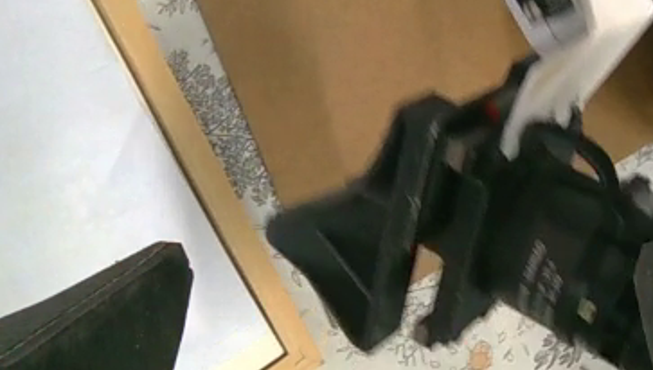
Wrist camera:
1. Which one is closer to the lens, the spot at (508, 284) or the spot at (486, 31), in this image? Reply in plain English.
Measured from the camera, the closer of the spot at (508, 284) and the spot at (486, 31) is the spot at (508, 284).
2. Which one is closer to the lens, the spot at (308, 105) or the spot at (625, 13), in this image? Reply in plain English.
Measured from the camera, the closer of the spot at (308, 105) and the spot at (625, 13) is the spot at (625, 13).
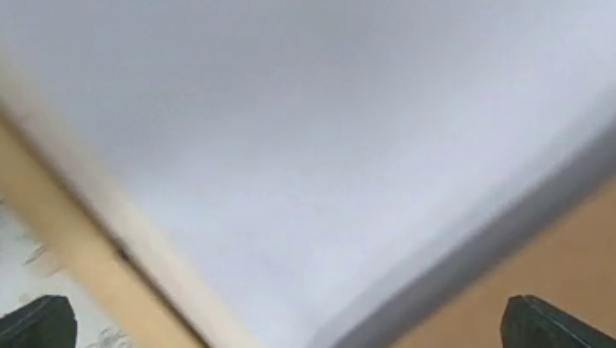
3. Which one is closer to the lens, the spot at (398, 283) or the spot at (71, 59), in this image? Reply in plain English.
Measured from the camera, the closer of the spot at (398, 283) and the spot at (71, 59) is the spot at (71, 59).
